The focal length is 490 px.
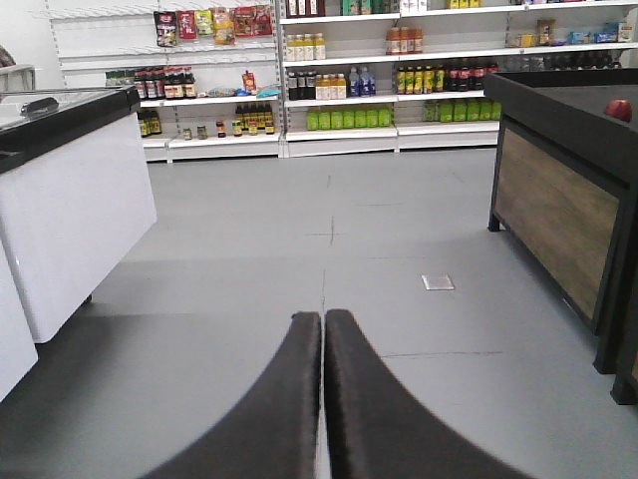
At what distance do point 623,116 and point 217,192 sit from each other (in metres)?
2.364

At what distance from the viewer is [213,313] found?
1.839 m

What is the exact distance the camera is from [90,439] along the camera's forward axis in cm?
130.2

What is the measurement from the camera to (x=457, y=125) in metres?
4.024

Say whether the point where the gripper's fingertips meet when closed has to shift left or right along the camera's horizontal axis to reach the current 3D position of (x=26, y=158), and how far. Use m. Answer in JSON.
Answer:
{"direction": "left", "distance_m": 0.630}

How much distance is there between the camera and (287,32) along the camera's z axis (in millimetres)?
4036

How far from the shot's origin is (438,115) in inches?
162.35

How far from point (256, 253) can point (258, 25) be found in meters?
2.419

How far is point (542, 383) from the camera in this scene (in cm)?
145.1

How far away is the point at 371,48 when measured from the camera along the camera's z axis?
13.320 feet

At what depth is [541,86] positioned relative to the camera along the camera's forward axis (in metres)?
2.210

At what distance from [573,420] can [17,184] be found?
147.6 cm

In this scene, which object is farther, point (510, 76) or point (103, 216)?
point (510, 76)

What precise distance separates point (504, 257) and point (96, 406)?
1.695 m

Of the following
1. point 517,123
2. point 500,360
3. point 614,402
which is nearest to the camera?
point 614,402

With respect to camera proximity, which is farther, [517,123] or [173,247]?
[173,247]

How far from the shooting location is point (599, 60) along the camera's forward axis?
12.555 feet

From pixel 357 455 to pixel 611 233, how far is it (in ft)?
5.097

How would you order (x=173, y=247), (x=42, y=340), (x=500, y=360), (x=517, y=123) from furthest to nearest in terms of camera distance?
(x=173, y=247) > (x=517, y=123) > (x=500, y=360) > (x=42, y=340)

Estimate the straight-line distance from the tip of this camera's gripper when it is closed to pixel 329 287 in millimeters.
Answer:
1876

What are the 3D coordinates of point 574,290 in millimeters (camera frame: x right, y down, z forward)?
(849, 218, 1624)

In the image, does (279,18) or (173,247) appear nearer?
(173,247)

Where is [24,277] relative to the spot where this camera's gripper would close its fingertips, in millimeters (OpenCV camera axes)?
(-627, 86, 961)

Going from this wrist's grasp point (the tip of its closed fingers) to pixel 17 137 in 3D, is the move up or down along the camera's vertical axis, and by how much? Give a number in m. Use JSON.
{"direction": "up", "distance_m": 0.219}

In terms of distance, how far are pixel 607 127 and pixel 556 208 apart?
1.740 feet

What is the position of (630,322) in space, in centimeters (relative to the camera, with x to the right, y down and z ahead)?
(83.4, 26.1, 131.3)

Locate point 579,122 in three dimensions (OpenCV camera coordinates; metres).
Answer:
(0.737, -0.284, 1.383)
